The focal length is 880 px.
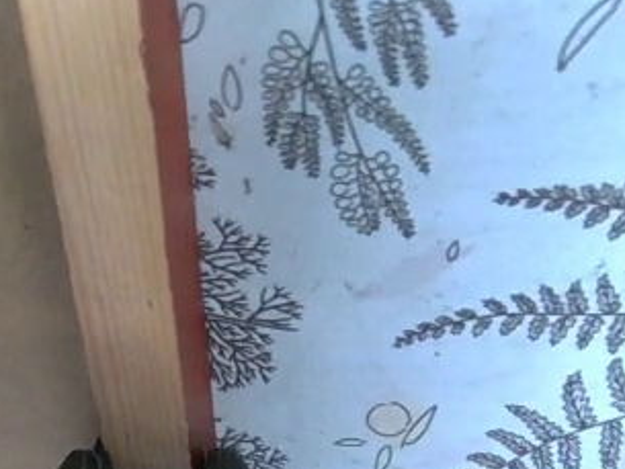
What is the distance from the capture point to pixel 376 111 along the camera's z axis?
0.123 m

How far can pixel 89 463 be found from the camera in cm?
12.3

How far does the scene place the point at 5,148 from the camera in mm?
125

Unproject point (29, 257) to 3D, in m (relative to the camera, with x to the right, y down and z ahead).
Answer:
(-0.044, 0.003, 0.134)

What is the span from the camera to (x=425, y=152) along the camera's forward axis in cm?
12.5

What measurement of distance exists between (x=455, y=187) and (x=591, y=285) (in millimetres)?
25

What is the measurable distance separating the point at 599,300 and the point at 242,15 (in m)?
0.065

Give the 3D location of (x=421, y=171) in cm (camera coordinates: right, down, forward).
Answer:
(1.4, -0.8, 12.7)

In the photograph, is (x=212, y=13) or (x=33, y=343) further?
(x=33, y=343)

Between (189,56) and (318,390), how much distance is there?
0.059m

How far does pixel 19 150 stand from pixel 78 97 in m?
0.022

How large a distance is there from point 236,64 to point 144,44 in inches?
0.73

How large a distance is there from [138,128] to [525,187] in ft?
0.175

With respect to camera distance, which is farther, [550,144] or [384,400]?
[384,400]

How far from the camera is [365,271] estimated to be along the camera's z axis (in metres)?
0.135

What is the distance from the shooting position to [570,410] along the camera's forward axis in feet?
0.473

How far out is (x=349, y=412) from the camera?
149 mm

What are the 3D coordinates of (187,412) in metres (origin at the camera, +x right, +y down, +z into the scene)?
(-0.019, 0.027, 0.131)

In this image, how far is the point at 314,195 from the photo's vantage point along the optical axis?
0.427 ft

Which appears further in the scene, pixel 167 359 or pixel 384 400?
pixel 384 400

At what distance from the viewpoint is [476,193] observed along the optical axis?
0.128 meters
